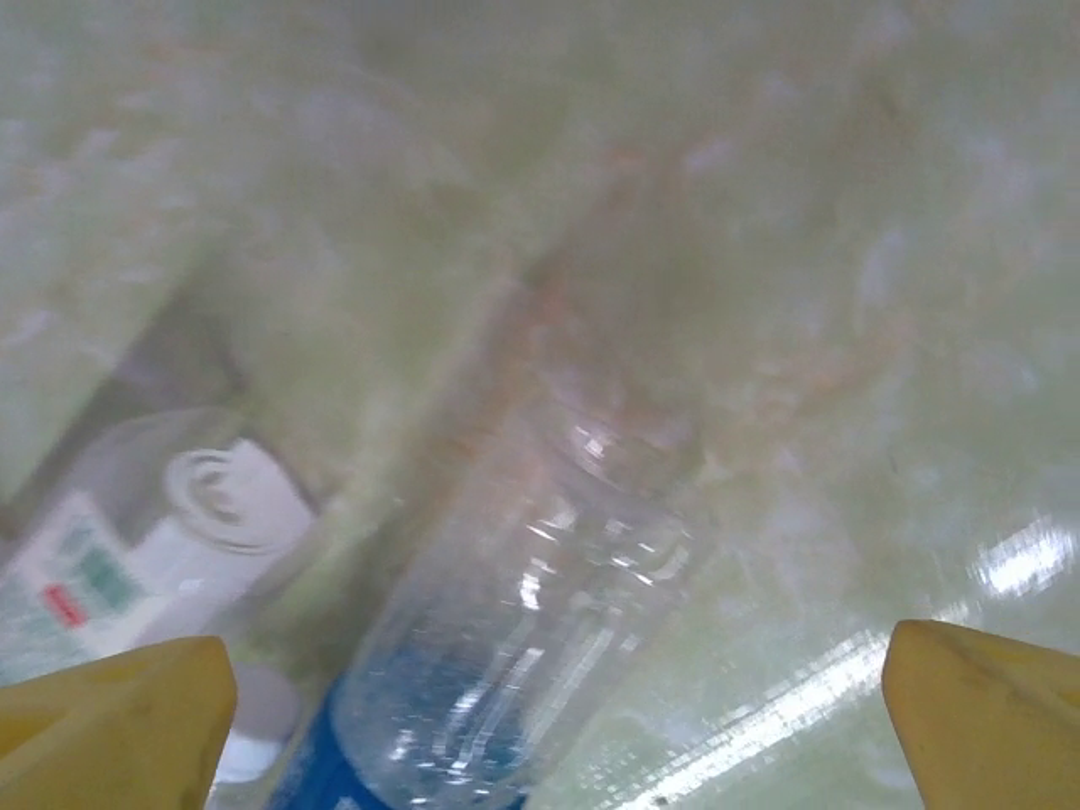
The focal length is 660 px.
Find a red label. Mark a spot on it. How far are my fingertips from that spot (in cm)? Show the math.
Where the fingertips would meet: pixel (557, 663), depth ≈ 9.3 cm
Red label: pixel (58, 598), depth ≈ 16.6 cm
Ahead = object depth − fingertip depth = 16.6 − 9.3 = 7.3 cm
Right of the fingertips ≈ -12.6 cm
Down from the fingertips ≈ 1.3 cm
Distance = √(ahead² + right² + down²) = √(7.3² + (-12.6)² + 1.3²) = 14.6 cm
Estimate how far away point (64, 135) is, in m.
0.224
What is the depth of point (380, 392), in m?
0.210
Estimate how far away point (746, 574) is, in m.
0.191
